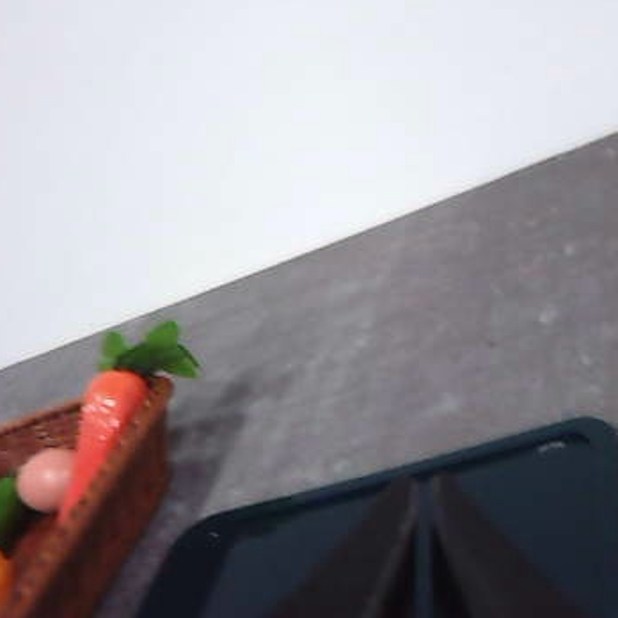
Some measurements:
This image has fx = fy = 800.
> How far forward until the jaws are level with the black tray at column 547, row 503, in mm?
Estimated 208 millimetres.
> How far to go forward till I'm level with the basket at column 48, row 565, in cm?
Around 23.1 centimetres to go.
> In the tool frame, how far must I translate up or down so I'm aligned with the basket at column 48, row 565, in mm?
It's 200 millimetres down in the gripper's frame.
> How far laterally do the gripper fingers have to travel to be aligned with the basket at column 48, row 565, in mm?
Just about 189 millimetres to the left.
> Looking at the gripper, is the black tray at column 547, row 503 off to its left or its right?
Right for the black tray at column 547, row 503.
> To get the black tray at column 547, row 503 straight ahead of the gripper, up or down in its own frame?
Move the gripper down.
